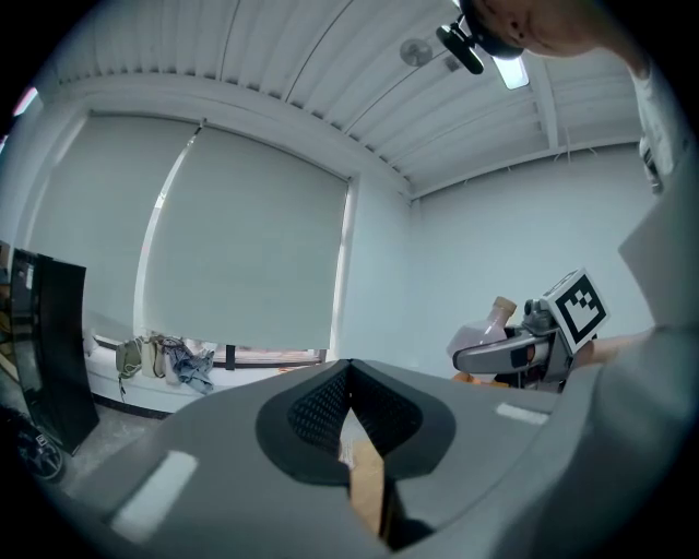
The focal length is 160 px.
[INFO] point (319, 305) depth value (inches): 61.9
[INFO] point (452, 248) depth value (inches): 70.2
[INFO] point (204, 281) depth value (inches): 40.8
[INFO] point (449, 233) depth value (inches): 72.5
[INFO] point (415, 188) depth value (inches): 83.7
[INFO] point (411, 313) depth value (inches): 81.6
